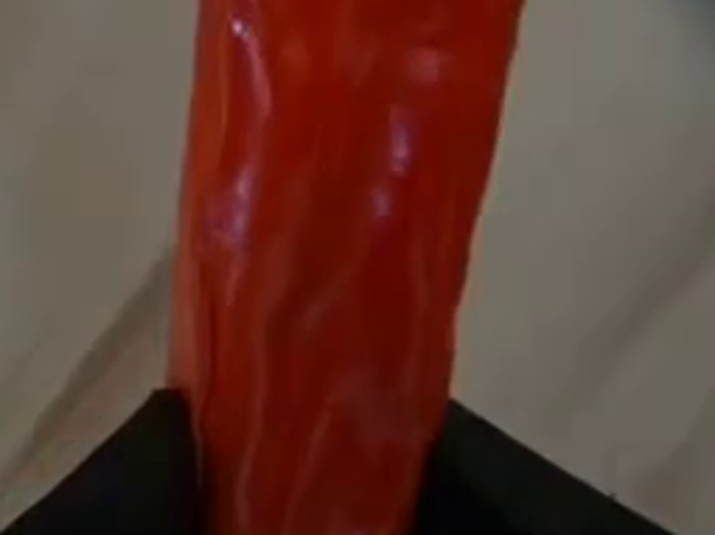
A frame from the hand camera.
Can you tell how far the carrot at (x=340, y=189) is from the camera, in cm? Depth: 7.7 centimetres.
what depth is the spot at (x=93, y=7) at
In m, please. Somewhere near 0.173 metres.
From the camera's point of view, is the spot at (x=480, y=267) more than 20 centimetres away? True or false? true
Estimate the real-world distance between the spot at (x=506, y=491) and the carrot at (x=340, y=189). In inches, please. Straight line: 1.2 inches.
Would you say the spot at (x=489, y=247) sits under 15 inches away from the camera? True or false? true
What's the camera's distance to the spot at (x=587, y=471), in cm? Somewhere near 29.6 centimetres.
